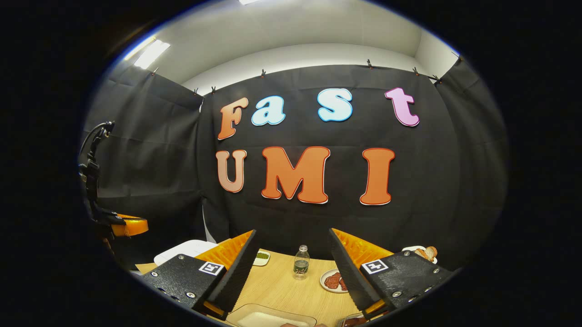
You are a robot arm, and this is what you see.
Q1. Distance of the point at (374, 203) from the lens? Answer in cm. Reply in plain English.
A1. The distance from the camera to the point at (374, 203) is 60.4 centimetres.

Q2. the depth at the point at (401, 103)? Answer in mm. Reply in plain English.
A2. The z-distance from the camera to the point at (401, 103) is 562 millimetres.

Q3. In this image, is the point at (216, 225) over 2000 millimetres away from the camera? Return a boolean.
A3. false

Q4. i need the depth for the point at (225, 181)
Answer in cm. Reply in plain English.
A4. The distance from the camera to the point at (225, 181) is 90.5 centimetres.

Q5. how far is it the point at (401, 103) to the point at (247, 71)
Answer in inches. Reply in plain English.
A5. As the crow flies, the point at (401, 103) to the point at (247, 71) is 46.4 inches.

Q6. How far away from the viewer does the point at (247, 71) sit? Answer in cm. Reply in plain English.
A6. The point at (247, 71) lies at roughly 94.0 centimetres from the camera.

